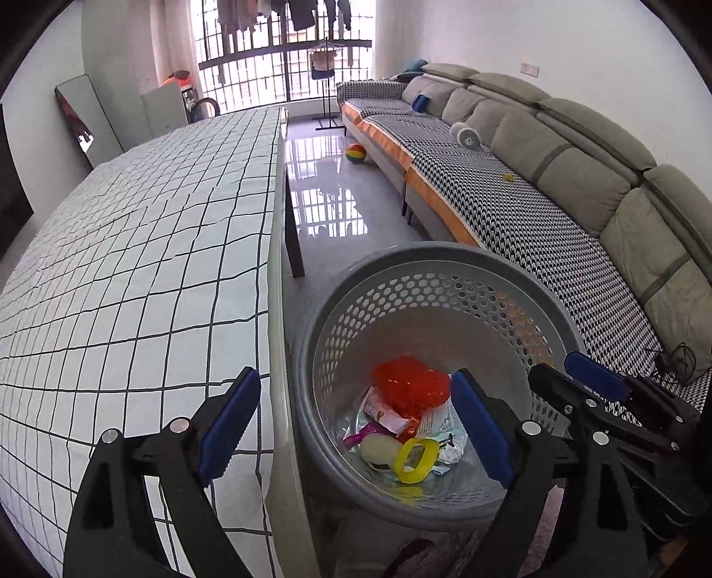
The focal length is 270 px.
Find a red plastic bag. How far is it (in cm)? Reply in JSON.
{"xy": [410, 385], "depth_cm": 34.8}
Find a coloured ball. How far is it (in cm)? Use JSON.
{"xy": [356, 154], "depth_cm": 194.5}
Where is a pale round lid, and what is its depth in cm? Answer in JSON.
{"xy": [376, 451], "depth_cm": 31.5}
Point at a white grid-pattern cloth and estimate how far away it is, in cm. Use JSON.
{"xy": [134, 276], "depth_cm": 21.3}
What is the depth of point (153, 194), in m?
0.328
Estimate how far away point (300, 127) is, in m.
2.790
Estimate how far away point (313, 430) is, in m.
0.160
